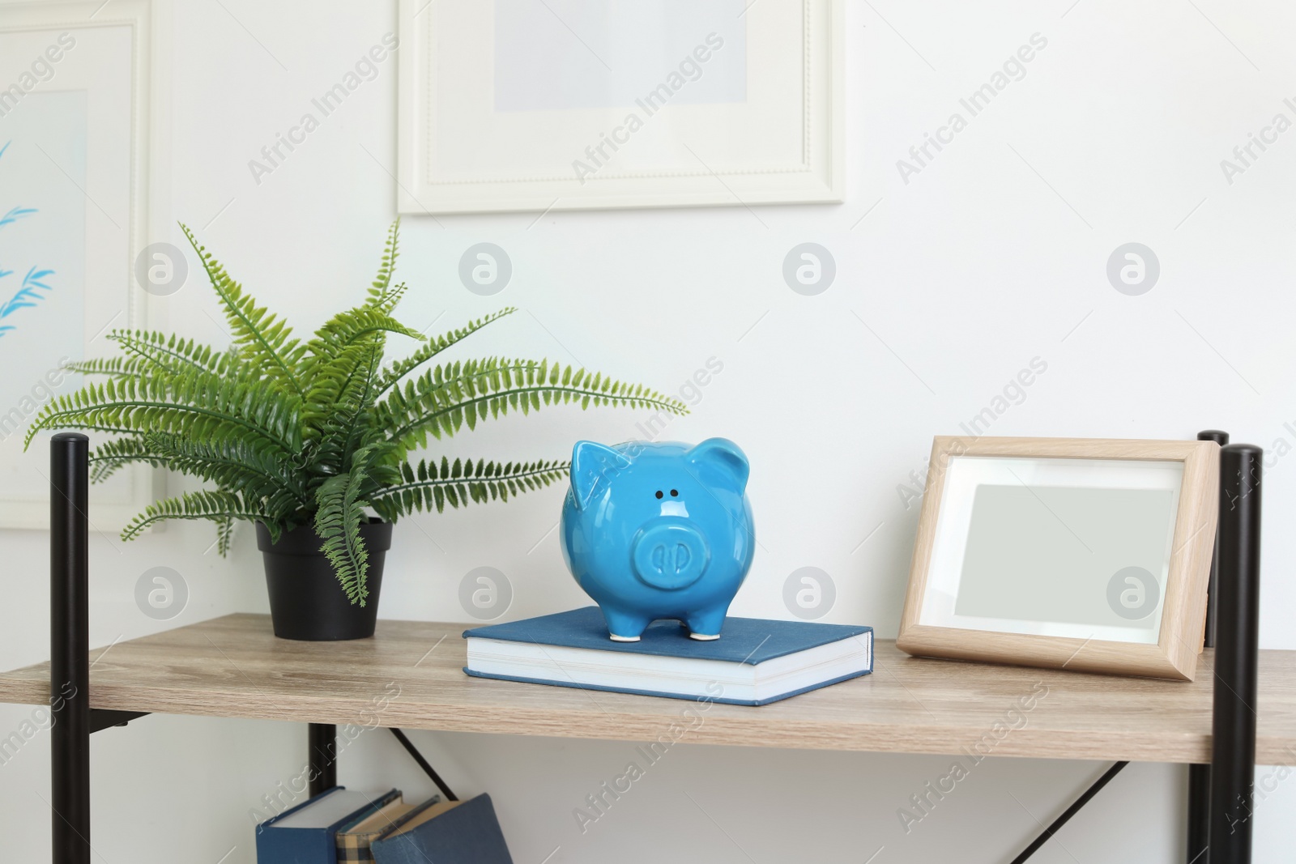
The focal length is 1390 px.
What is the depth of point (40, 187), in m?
1.17
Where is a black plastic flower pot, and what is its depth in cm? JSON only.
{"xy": [319, 585], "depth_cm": 97.4}
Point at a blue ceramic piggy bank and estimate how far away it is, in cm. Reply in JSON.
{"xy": [658, 531], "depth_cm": 85.0}
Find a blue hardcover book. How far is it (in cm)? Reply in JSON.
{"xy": [674, 657], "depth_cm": 82.0}
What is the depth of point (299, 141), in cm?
113.4
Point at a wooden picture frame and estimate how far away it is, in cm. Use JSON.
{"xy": [1073, 644], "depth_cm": 88.3}
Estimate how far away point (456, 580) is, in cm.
110.3
